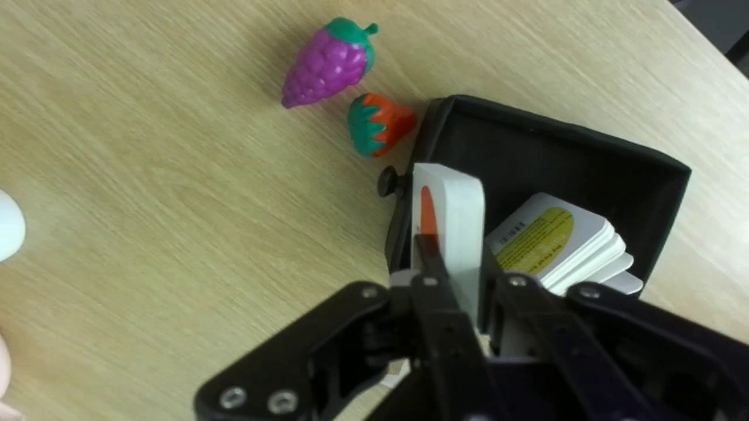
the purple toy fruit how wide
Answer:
4.0 cm
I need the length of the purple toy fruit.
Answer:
6.9 cm
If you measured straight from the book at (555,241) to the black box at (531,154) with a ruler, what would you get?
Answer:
9.5 cm
